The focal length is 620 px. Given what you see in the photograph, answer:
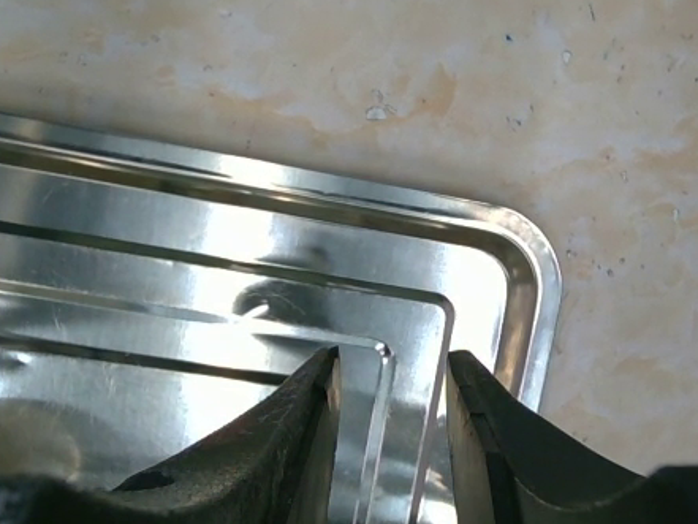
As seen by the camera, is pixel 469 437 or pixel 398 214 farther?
pixel 398 214

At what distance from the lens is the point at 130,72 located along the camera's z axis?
0.814 feet

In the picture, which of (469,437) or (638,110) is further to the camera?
(638,110)

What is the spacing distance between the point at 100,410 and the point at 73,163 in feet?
0.318

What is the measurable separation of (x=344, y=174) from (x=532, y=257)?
0.084 meters

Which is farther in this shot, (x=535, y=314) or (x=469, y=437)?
(x=535, y=314)

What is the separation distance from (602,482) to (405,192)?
185 millimetres

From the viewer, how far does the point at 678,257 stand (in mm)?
262

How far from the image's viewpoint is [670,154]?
25.9cm

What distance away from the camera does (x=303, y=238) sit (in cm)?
25.4

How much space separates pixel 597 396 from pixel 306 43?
0.194m

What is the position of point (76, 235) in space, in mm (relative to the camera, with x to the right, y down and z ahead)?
(-104, -10, 250)

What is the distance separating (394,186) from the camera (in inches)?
9.80

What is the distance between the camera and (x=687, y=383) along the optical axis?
0.266 meters

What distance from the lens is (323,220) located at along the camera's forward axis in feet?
0.832

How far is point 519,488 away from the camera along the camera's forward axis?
7.1 centimetres

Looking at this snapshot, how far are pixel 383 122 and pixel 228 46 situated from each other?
0.219 ft

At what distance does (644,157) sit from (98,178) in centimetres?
22.4

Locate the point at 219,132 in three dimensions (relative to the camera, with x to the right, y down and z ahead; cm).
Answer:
(-5.0, -5.1, 25.1)

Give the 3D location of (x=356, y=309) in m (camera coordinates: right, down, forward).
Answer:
(0.004, 0.020, 0.257)

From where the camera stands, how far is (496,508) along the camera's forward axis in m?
0.078
